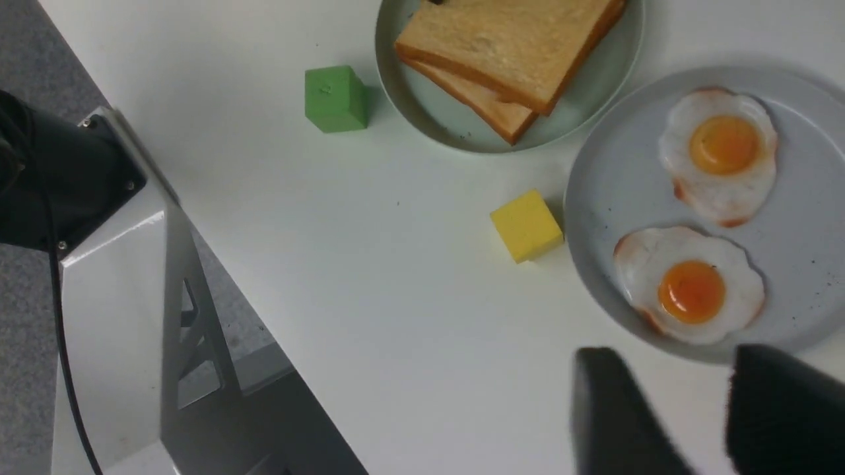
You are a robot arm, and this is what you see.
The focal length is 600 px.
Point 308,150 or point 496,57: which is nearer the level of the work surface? point 308,150
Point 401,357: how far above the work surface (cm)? 0.0 cm
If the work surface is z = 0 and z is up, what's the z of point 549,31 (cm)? 4.3 cm
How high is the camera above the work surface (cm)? 41.4 cm
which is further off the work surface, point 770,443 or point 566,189 point 770,443
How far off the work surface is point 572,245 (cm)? 1.9 cm
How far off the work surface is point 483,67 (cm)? 5.1 cm
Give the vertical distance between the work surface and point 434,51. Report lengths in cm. 5.2 cm
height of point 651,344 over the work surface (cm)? 1.5 cm
